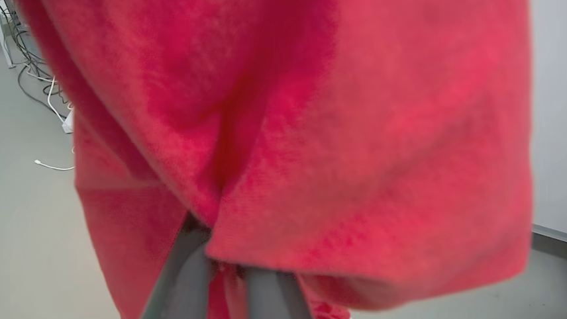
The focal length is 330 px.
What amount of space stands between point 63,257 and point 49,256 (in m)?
0.037

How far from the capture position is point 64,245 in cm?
67.7

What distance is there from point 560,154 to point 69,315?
91.1 cm

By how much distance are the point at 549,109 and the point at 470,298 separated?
13.71 inches

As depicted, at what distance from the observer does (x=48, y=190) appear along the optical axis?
815 mm

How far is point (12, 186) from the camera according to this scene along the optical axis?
82.3 cm

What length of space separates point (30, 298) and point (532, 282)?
984 millimetres

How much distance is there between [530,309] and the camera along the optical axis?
620 millimetres

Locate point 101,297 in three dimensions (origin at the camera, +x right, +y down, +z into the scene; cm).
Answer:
(-36.0, 27.5, 58.3)

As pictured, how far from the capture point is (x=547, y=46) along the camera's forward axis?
20.16 inches

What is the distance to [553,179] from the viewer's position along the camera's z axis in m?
0.613

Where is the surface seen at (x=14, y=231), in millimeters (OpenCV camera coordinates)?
(-672, 180, 701)

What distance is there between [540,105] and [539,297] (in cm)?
35.1

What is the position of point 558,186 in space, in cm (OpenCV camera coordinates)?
(47.0, 4.7, 61.7)

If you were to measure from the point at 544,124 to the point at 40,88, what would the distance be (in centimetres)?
169.7

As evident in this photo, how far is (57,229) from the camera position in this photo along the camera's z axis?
71.0 cm

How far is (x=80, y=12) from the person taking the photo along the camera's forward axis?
6.0 centimetres

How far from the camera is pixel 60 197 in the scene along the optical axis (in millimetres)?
797
